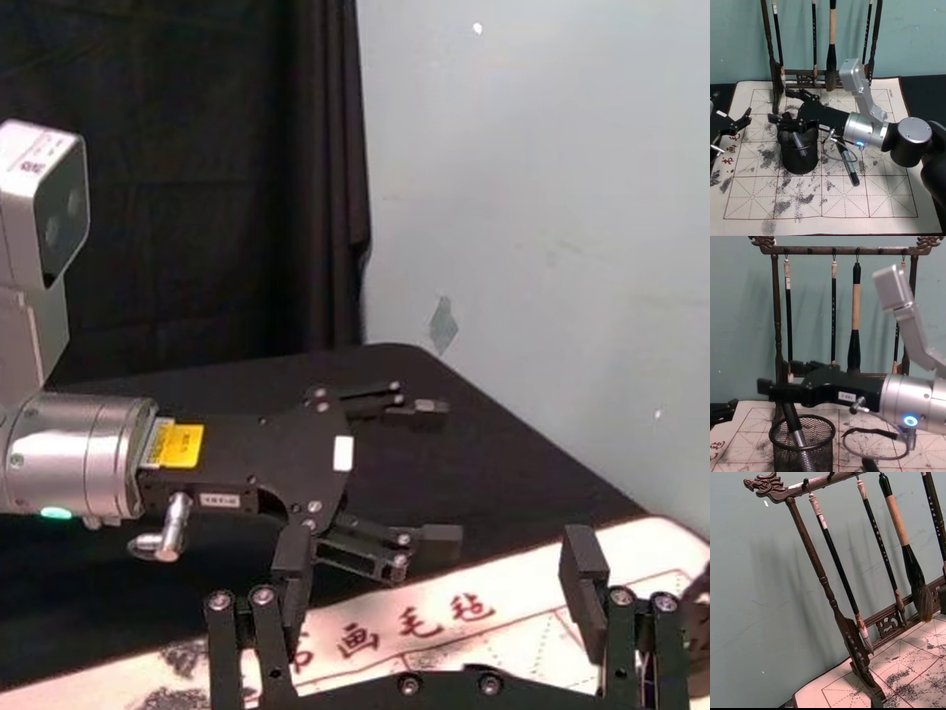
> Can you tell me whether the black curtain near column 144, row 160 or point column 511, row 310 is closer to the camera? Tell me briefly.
The closer one is point column 511, row 310.
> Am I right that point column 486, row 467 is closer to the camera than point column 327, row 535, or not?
Nope
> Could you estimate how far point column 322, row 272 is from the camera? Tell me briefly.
Its depth is about 82.8 cm.
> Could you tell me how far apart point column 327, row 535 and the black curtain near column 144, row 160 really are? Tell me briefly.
About 59.9 cm, straight-line.
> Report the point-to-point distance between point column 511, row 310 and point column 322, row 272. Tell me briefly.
Roughly 30.4 cm in a straight line.
